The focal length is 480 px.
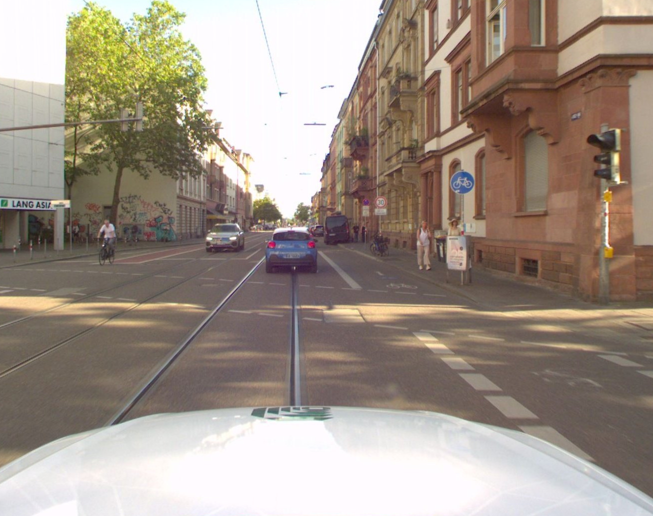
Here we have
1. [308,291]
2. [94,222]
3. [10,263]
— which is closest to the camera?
[308,291]

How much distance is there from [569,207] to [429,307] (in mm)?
4452

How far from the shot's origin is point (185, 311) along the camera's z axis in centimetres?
855

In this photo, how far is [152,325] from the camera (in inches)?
287

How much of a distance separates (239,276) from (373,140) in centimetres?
2956

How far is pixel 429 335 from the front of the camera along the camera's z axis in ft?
23.5

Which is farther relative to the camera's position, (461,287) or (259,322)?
(461,287)

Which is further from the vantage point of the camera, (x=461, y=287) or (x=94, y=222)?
(x=94, y=222)

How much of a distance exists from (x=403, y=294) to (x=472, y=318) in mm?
2933

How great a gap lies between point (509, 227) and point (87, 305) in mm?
11402

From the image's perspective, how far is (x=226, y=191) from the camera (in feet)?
256

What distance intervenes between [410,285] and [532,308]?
3.81 metres

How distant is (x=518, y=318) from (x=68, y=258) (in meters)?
22.5

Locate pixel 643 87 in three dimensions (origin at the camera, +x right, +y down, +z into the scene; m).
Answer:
(6.33, -3.42, 10.17)

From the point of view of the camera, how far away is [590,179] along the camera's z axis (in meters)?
10.4

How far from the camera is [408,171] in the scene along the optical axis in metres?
25.2

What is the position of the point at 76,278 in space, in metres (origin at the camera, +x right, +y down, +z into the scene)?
(-7.32, 0.59, 13.64)

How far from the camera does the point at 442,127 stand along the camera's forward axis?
72.6ft

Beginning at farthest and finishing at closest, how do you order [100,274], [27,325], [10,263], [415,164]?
[415,164] > [10,263] > [100,274] > [27,325]

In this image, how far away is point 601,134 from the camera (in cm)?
902

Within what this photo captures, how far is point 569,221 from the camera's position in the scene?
11.5 meters

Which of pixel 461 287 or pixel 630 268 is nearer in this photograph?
pixel 630 268

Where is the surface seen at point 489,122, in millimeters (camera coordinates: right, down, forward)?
(4585, -3836, 14084)
